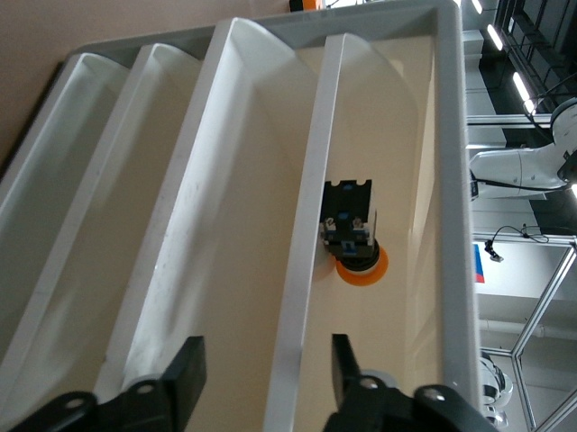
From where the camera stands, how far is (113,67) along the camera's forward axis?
0.869 feet

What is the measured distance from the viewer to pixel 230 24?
0.692 feet

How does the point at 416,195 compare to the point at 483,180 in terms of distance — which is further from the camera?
the point at 483,180

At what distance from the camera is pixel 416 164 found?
254mm

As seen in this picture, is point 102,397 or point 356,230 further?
point 356,230

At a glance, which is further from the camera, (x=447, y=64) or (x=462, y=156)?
(x=447, y=64)

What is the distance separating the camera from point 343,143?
249 mm

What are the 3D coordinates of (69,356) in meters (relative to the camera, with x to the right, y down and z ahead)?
(-0.116, 0.072, 0.181)

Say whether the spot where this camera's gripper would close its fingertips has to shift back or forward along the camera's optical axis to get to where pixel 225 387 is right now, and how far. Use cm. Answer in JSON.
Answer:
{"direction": "forward", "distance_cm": 3.0}

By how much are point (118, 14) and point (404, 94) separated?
0.916 feet

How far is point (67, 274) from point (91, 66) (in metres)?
0.168

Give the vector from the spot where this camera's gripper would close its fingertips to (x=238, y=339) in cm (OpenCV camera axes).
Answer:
(-2.1, 0.9, 4.4)

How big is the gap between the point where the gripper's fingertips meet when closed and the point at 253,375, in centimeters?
6.5

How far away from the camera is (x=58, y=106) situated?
0.251 meters

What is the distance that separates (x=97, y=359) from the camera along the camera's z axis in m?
0.188

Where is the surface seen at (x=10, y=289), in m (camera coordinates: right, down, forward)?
(-0.170, 0.042, 0.209)

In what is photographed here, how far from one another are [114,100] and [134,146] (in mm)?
68

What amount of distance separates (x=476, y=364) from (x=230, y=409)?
5.35 inches

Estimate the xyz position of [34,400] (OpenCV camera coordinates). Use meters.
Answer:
(-0.124, 0.088, 0.168)

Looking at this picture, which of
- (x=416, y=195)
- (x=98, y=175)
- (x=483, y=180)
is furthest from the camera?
(x=483, y=180)

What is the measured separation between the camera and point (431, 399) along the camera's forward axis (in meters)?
0.103

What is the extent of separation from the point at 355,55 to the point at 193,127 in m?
0.112

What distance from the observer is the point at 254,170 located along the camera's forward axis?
237mm

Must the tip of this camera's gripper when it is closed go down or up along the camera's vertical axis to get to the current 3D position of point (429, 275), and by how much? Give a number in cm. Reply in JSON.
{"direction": "up", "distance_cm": 3.6}

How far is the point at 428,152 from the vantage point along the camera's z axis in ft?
0.686

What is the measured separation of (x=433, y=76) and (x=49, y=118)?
256mm

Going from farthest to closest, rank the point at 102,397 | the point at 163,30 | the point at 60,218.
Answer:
the point at 163,30, the point at 60,218, the point at 102,397
